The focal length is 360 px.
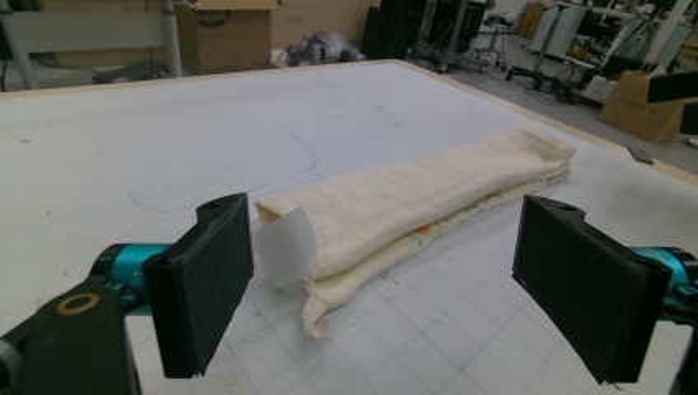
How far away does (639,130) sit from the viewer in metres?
2.504

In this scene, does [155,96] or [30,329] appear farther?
[155,96]

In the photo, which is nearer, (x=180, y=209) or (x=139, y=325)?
(x=139, y=325)

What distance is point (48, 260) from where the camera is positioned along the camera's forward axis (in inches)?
7.17

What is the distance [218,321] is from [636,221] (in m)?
0.351

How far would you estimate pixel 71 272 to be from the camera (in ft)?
0.584

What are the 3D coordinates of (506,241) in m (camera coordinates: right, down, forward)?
(0.112, 0.032, 0.250)

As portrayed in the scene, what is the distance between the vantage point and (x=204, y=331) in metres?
0.072

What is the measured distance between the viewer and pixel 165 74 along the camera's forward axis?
6.698 ft

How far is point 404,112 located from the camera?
0.430 m

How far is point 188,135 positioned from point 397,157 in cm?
18.7

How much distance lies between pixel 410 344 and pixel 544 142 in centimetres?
26.9

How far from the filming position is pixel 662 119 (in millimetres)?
2389

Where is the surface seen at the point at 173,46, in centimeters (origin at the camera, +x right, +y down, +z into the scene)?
(-84.4, -72.5, 171.7)

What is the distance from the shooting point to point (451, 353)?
0.560 feet

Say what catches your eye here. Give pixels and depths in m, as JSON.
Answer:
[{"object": "small white label", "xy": [283, 244], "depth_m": 0.167}]

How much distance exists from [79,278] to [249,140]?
6.88 inches

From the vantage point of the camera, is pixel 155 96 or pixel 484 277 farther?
pixel 155 96
